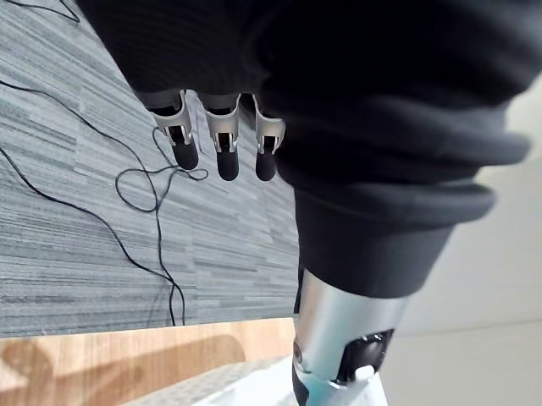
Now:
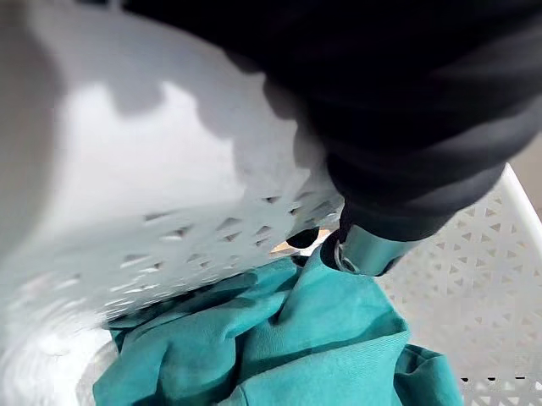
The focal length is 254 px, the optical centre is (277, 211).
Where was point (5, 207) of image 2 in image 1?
out of view
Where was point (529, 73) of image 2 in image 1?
out of view
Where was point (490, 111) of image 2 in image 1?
out of view
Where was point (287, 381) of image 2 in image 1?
out of view
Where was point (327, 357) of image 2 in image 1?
out of view
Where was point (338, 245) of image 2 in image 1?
on the gripper
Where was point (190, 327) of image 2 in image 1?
out of view
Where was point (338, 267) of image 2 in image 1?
on the gripper
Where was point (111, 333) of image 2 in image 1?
out of view
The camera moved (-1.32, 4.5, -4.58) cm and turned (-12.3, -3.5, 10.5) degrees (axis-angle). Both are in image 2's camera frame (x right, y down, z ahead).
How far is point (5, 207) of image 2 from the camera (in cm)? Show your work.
Match in image 1: out of view, so can't triangulate
Estimated depth ≈ 4.0 cm
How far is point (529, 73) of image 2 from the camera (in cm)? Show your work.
Match in image 1: out of view, so can't triangulate
Estimated depth ≈ 3.8 cm
